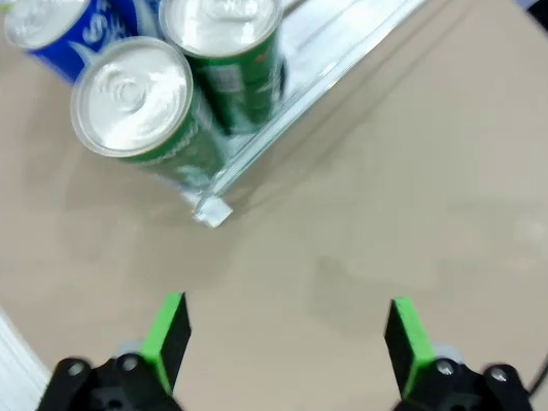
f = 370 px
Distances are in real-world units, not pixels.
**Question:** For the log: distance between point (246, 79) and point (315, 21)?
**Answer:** Just about 0.151 meters.

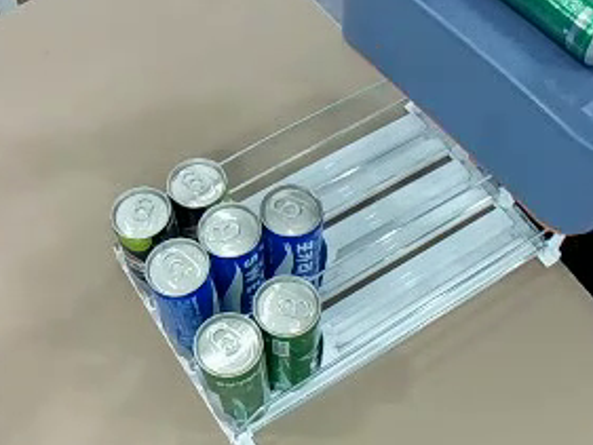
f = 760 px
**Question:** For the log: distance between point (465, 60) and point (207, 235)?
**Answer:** Just about 0.245 meters.

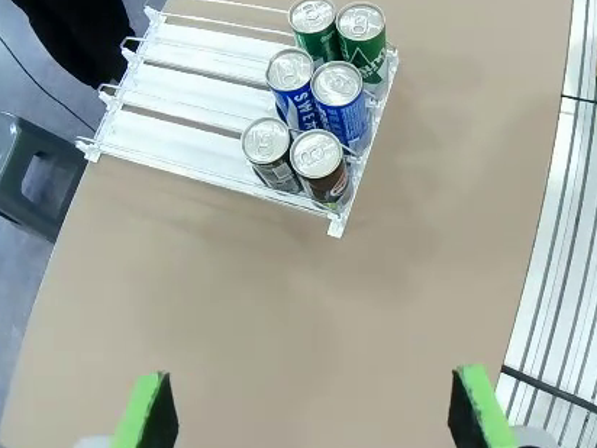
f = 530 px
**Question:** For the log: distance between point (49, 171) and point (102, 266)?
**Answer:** Just about 1.252 meters.

